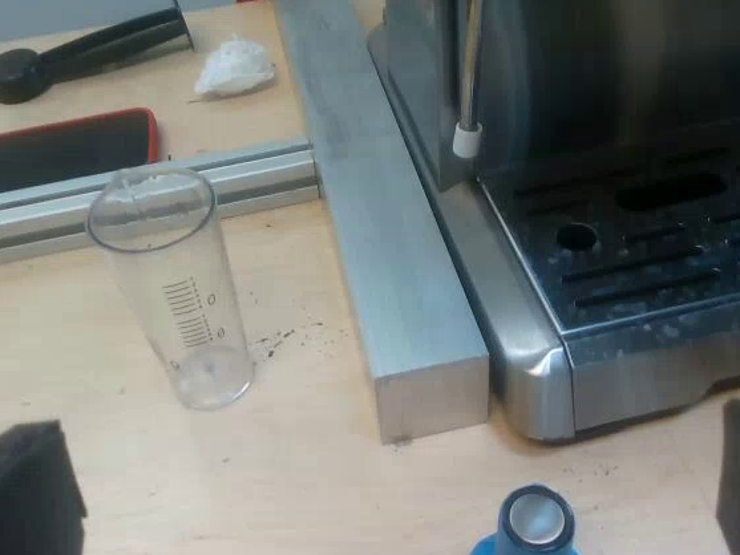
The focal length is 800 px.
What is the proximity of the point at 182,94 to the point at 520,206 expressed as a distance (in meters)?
0.314

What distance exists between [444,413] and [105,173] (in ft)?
0.928

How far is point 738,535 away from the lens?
114mm

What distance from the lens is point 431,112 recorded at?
410mm

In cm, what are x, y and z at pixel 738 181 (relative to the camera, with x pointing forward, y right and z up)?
(39.7, 18.0, 4.7)

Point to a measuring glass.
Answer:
(174, 290)

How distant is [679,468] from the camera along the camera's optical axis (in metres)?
0.354

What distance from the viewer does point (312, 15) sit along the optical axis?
0.571m

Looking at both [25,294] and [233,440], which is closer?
[233,440]

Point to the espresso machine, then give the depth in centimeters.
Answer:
(626, 145), 42.2 centimeters

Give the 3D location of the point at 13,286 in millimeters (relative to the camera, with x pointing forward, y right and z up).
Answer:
(472, -207, -5)

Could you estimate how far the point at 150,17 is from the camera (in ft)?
2.108

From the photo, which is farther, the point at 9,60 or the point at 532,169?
the point at 9,60

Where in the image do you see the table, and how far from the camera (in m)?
(294, 478), 0.367 m

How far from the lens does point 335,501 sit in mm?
357

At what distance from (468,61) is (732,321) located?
6.28 inches

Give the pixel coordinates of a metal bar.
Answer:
(380,278)

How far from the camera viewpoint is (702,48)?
39.3 cm

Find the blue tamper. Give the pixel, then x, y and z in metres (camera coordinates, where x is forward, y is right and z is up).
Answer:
(529, 546), at (0.264, 0.052, -0.088)

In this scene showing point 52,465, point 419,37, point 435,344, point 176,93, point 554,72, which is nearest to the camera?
point 52,465

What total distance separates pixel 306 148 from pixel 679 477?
28.2cm

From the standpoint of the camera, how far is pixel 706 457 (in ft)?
1.171
